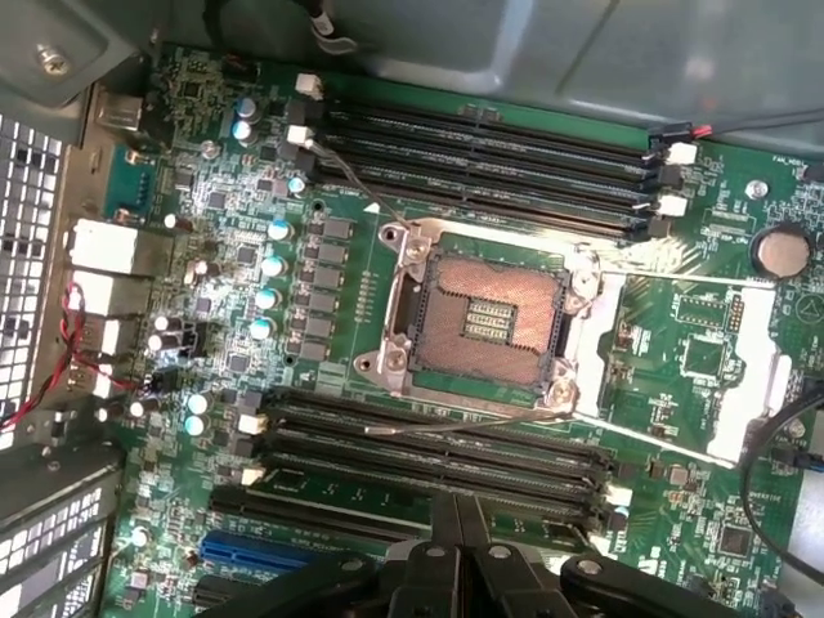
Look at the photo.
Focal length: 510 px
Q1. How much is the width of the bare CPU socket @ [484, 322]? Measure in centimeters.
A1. 5.9

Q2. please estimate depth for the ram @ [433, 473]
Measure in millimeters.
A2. 214

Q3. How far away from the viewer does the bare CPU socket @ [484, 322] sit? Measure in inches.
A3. 8.4

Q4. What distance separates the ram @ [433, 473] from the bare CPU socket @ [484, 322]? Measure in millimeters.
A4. 67

